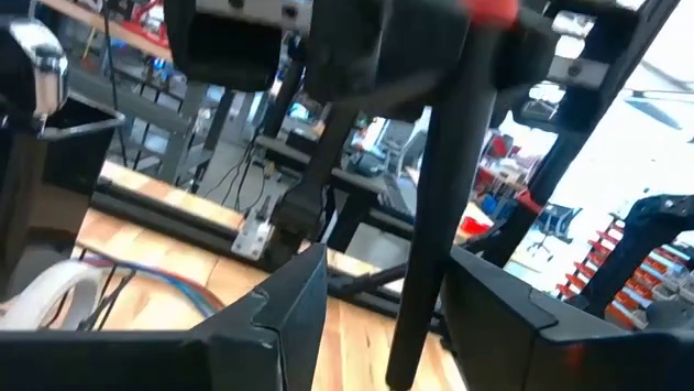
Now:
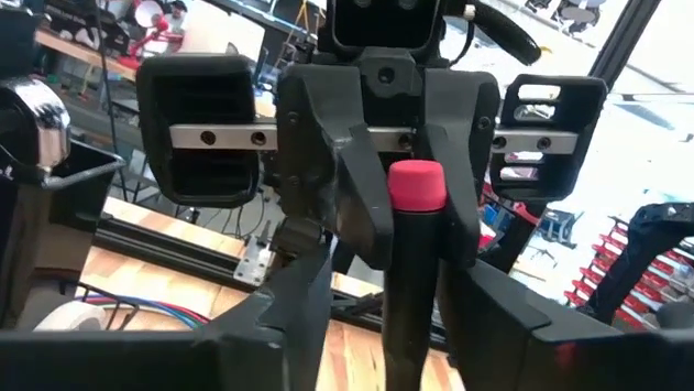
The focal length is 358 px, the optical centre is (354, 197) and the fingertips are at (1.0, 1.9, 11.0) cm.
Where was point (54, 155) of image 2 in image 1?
[50, 102]
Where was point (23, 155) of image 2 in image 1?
[19, 100]
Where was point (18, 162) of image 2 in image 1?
[14, 109]
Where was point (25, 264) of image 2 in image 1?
[20, 220]
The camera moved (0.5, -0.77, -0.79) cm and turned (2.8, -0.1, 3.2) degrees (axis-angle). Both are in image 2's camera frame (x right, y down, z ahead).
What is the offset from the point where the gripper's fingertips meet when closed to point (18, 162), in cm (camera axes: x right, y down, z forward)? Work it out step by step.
In image 1: (14, 109)
Lens distortion: small
With the camera's turn undone = (14, 109) rotated by (-2.8, 0.1, -3.2) degrees = (15, 146)
Disparity in y = 146 - 162 = -16 px
Pixels from centre = 146 - 197 = -51 px
Depth = (focal length * move down - pixels from centre * move ahead) / disparity = (358 * (-0.77) - (-51) * (-0.79)) / (-16) = (-275.66 - 40.29) / (-16) = -315.95 / (-16) = 19.7 cm
Right of the camera ≈ -18.8 cm
Down from the camera ≈ -2.0 cm
Offset = (right, down, depth) - fingertips = (-18.8, -2.0, 19.7) - (1.0, 1.9, 11.0) = (-19.8, -3.9, 8.7) cm
Is that point where the fingertips would close? no
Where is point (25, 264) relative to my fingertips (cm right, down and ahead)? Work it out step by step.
In image 1: (20, 220)
Lens distortion: small
With the camera's turn undone = (20, 220) rotated by (-2.8, 0.1, -3.2) degrees = (22, 256)
Disparity in y = 256 - 264 = -8 px, too small to triangulate
Depth ≈ 22.9 cm
Right of the camera ≈ -21.4 cm
Down from the camera ≈ 4.4 cm
Offset = (right, down, depth) - fingertips = (-21.4, 4.4, 22.9) - (1.0, 1.9, 11.0) = (-22.4, 2.5, 11.9) cm
Is that point where the fingertips would close? no
